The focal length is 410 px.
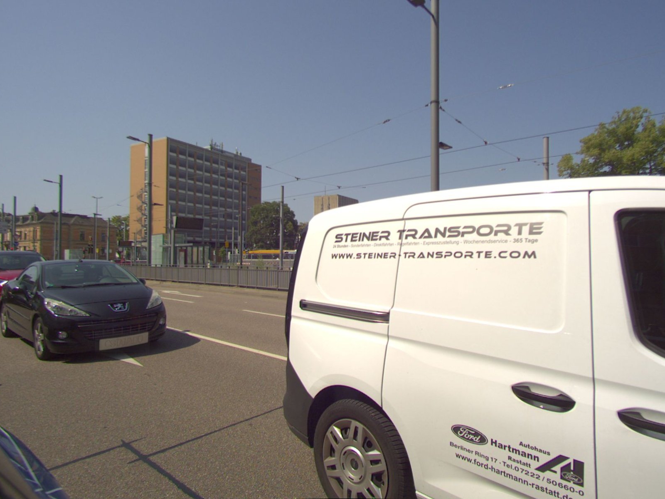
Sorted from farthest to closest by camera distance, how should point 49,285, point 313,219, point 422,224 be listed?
point 49,285 > point 313,219 > point 422,224

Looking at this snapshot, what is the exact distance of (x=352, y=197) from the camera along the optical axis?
2.54 meters

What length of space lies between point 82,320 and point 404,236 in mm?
5338

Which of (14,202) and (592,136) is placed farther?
(14,202)

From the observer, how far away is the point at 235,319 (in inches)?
401

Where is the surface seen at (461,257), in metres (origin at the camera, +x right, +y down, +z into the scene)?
(0.61, 0.03, 1.94)

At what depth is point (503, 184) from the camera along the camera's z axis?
1854mm

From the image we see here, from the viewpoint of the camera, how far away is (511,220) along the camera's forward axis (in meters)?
1.75

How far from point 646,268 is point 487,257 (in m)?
0.59

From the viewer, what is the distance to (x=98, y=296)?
247 inches

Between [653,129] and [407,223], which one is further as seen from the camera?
[407,223]

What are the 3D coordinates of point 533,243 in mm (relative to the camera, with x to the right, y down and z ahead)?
(790, -25, 1597)

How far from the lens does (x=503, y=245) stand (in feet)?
5.69

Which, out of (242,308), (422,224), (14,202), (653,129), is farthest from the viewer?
(14,202)

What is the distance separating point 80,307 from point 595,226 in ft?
20.8

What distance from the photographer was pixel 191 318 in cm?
996

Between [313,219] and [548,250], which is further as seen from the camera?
[313,219]

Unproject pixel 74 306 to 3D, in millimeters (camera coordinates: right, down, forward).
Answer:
(-3638, 787, 6018)

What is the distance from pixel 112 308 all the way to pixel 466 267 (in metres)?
5.72

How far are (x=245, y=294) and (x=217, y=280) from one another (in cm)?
314

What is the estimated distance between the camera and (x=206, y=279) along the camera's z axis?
20399 millimetres

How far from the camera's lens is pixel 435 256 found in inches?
77.0

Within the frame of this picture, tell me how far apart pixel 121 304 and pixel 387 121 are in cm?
545
